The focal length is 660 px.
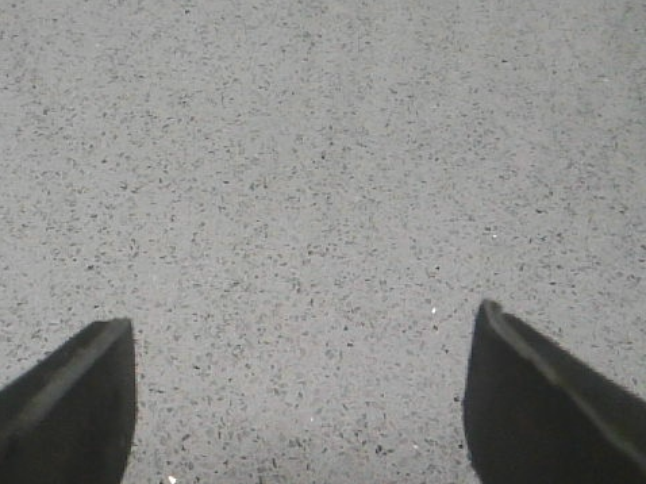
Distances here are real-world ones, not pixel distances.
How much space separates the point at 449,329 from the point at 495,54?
0.663 feet

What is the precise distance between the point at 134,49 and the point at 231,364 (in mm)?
213

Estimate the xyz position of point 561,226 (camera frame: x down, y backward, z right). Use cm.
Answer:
(-0.8, -34.8, 12.3)

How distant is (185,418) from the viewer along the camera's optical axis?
27.3 cm

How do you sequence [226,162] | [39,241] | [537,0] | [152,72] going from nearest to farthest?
[39,241]
[226,162]
[152,72]
[537,0]

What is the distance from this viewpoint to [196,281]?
1.012 ft

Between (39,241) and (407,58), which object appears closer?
(39,241)

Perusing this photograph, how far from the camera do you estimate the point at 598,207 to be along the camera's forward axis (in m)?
0.358

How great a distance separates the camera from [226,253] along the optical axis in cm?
31.9

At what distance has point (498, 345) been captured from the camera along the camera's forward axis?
0.106 meters

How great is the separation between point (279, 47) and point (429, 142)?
114 mm

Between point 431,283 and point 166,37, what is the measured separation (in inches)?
8.82

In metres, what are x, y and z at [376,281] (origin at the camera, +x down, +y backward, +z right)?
(0.019, -0.318, 0.025)

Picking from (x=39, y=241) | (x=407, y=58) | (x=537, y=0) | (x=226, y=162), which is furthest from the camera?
(x=537, y=0)

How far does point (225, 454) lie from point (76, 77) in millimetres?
233

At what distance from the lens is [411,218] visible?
34.2cm

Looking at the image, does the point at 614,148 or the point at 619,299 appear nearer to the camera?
the point at 619,299

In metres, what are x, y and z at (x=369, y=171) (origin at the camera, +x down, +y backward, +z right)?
(-0.038, -0.357, 0.025)

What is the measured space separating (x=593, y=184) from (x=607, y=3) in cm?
17.4

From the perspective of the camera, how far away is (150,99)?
371mm

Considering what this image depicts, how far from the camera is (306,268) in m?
0.319

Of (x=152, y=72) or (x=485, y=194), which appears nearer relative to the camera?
(x=485, y=194)

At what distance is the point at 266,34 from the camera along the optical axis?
41.3 cm
